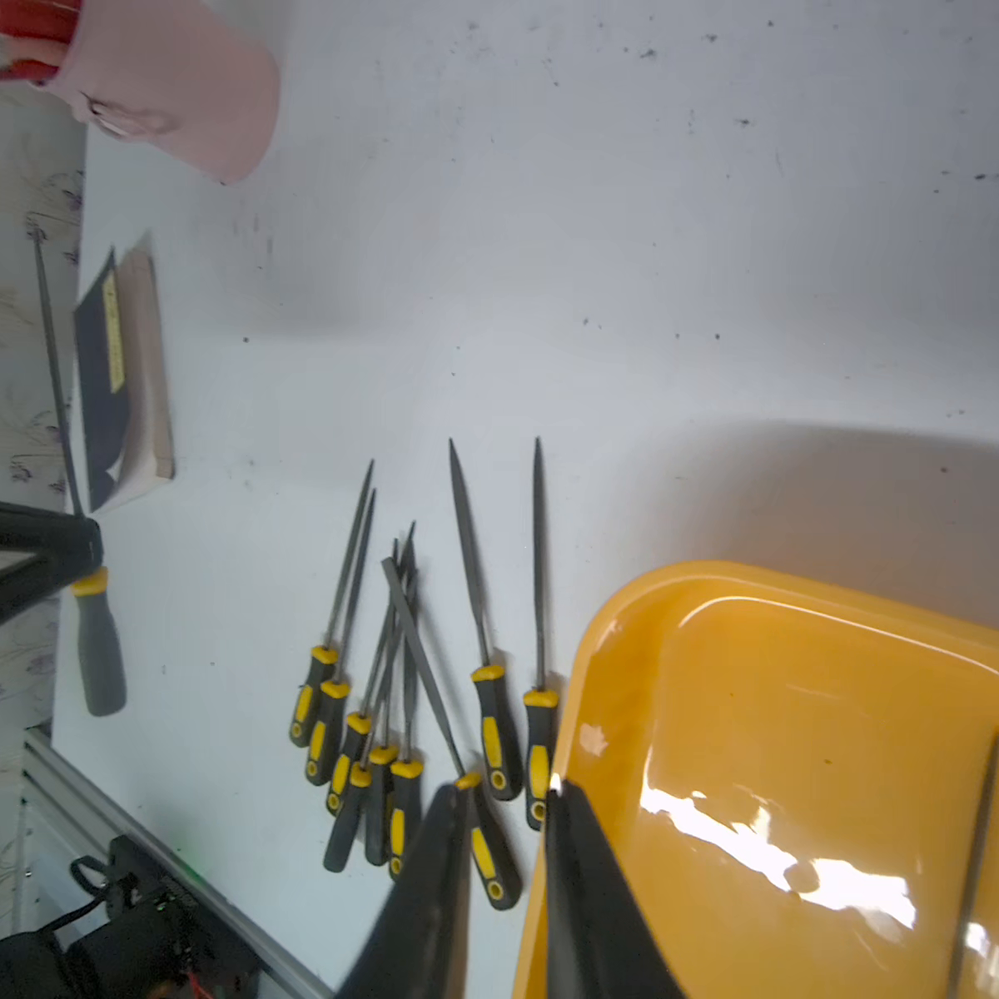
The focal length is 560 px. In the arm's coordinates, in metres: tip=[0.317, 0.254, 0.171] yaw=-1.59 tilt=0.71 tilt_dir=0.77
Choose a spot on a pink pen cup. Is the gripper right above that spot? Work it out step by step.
Pink pen cup: at (178, 103)
Where the gripper would land: (704, 633)
Gap right in the image ≈ -0.298 m
Gap up in the image ≈ 0.280 m
Image right, in the arm's axes = (cos(yaw), sin(yaw)) = (cos(-1.59), sin(-1.59)) = (-0.019, -1.000)
Image up, in the arm's axes = (-sin(yaw), cos(yaw)) = (1.000, -0.019)
Move = gap right * image right + gap up * image up = -0.298 * (-0.019, -1.000) + 0.280 * (1.000, -0.019) = (0.286, 0.293) m
Goal = tip + move = (0.317, 0.254) + (0.286, 0.293) = (0.603, 0.547) m
Length of the move = sqrt(0.286^2 + 0.293^2) = 0.409 m
Lined up (within 0.02 m)? 0.409 >= 0.02, so no
